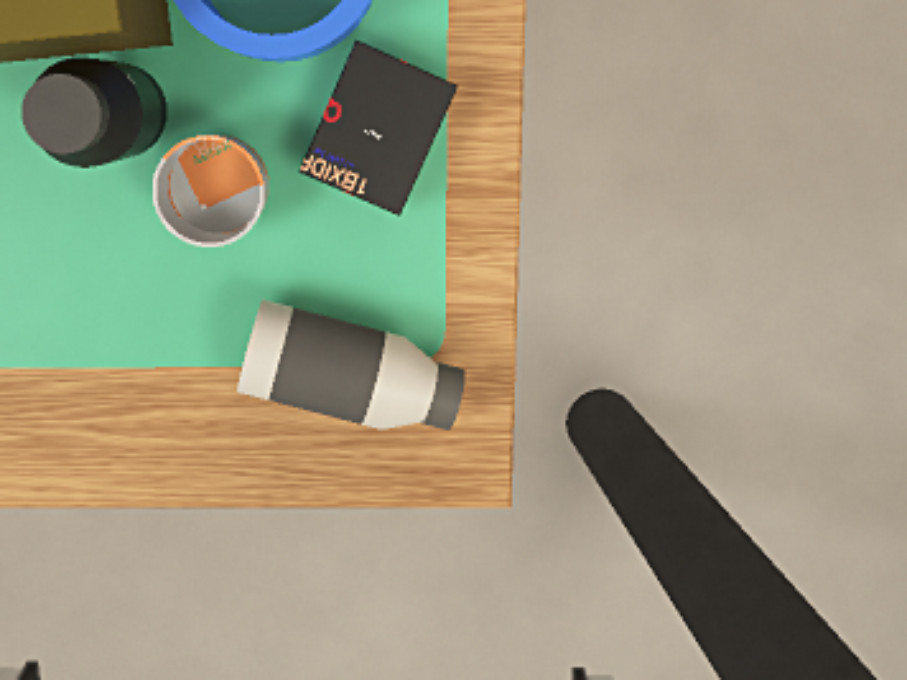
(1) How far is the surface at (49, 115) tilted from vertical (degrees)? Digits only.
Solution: 90
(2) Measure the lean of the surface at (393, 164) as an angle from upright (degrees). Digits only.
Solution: 90
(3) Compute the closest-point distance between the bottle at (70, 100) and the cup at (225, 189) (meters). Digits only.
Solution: 0.011
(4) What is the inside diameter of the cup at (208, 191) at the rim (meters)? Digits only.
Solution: 0.046
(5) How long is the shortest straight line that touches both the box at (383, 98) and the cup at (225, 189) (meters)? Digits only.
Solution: 0.016
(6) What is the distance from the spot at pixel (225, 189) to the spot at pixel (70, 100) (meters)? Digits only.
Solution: 0.111
